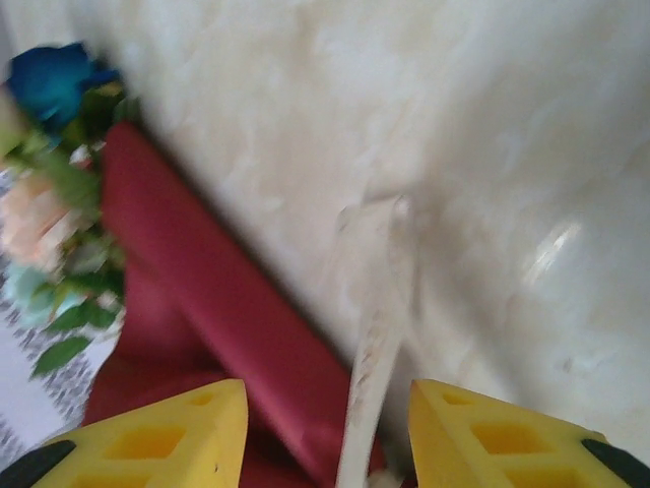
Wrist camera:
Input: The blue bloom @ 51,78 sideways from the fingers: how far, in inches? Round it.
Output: 6 to the left
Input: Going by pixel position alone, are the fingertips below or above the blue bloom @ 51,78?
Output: below
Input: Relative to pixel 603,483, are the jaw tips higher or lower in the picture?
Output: higher
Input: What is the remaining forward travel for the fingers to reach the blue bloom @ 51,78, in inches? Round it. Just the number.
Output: 7
